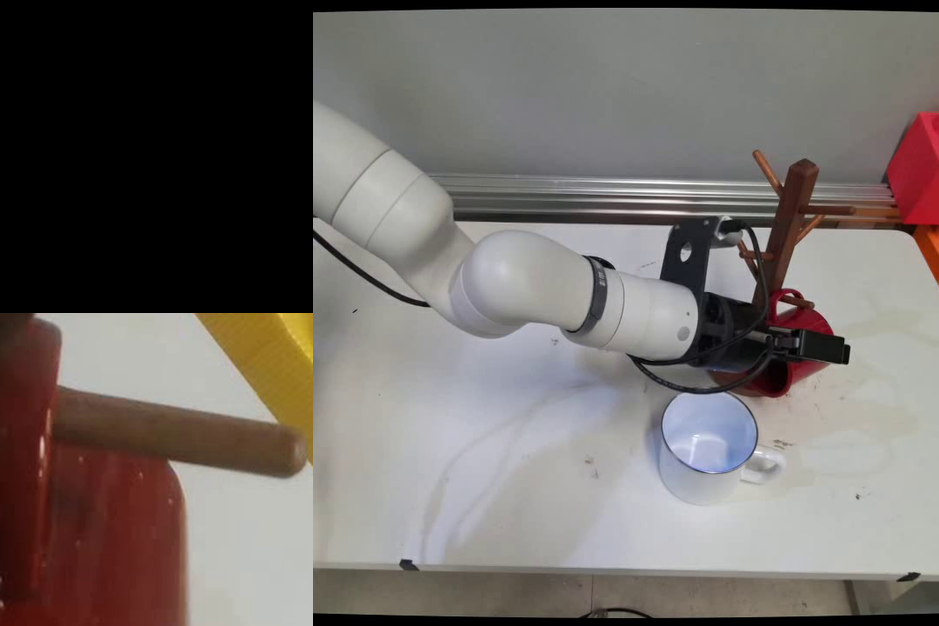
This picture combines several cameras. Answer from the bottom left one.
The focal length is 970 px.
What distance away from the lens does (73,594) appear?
0.17 metres

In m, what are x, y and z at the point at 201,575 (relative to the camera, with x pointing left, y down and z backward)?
(-0.018, 0.042, -0.384)

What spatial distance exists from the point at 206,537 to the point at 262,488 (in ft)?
0.18

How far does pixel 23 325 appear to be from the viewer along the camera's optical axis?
5.52 inches

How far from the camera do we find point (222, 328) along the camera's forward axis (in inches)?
30.07

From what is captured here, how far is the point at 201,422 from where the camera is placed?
162mm

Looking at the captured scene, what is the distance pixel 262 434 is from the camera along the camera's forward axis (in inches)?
6.38

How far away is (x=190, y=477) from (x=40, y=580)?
0.807 ft

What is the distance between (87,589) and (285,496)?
0.934 feet

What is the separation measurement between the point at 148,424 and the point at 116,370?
26.3cm

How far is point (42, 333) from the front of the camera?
0.548 feet

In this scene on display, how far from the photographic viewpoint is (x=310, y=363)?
0.74m

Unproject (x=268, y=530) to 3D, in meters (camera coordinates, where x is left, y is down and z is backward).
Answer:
(-0.049, 0.027, -0.428)

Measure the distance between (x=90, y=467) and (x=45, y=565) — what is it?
3.0 cm

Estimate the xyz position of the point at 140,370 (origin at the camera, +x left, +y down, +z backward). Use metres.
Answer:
(0.007, -0.044, -0.433)

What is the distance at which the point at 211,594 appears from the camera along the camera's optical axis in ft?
1.25

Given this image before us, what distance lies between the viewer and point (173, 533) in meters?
0.21

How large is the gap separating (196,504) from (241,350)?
377 mm
